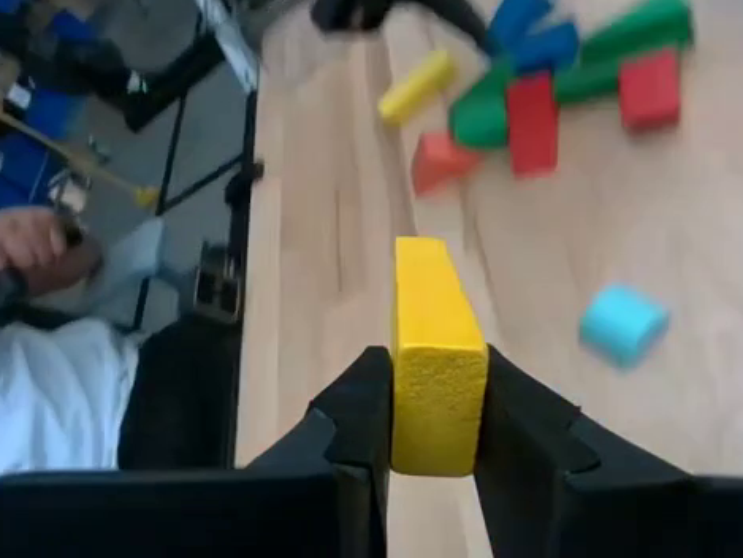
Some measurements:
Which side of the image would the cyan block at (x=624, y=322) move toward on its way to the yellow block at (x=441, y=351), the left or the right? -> left
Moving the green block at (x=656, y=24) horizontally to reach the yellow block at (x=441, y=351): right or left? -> left
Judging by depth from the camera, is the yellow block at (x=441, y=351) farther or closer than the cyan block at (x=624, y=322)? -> closer
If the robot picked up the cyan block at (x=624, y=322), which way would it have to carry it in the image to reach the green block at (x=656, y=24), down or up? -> up
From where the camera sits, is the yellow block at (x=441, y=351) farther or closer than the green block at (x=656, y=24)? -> closer
